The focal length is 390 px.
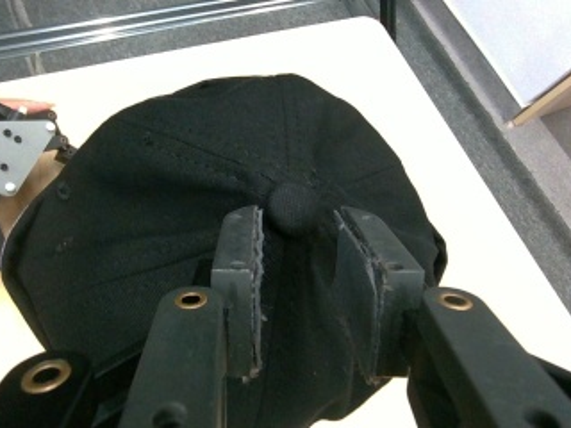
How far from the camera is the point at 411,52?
4.859 ft

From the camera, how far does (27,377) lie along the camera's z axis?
5.4 cm

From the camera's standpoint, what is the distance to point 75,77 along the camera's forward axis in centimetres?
40.5

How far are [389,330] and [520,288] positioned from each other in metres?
0.442

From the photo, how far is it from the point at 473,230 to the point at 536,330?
4.80 inches

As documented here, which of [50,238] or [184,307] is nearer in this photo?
[184,307]

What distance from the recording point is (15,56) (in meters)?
1.086

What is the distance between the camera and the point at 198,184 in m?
0.113

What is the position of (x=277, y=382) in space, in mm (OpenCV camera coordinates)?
(-2, 47, 109)

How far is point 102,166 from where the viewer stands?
5.11 inches

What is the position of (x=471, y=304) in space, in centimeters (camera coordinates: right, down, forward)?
(3.3, 1.6, 7.0)

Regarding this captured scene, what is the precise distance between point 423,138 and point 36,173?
1.415 feet

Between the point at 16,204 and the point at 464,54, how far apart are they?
5.098 ft

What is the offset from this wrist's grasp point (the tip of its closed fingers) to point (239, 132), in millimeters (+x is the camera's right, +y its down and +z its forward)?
(-17, -32, 8)

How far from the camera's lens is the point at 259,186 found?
110 mm

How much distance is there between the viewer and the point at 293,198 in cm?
10.6

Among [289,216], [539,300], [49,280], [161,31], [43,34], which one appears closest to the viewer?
[289,216]

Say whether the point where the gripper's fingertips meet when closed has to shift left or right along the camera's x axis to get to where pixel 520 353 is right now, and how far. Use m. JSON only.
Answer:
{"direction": "right", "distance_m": 0.031}

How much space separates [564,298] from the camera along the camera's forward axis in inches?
47.91

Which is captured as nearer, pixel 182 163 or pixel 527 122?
pixel 182 163

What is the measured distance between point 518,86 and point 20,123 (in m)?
1.515

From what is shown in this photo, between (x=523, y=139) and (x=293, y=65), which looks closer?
(x=293, y=65)

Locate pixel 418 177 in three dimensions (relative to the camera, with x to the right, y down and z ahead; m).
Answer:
(0.155, -0.043, 0.464)

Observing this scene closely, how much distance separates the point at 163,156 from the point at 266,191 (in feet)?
0.112

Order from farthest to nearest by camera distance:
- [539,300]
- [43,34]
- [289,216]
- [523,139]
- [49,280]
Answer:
[523,139] → [43,34] → [539,300] → [49,280] → [289,216]

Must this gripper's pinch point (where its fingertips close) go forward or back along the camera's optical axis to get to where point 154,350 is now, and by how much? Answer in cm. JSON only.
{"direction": "back", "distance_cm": 5.6}

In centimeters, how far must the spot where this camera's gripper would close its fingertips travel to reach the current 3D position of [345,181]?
3.6
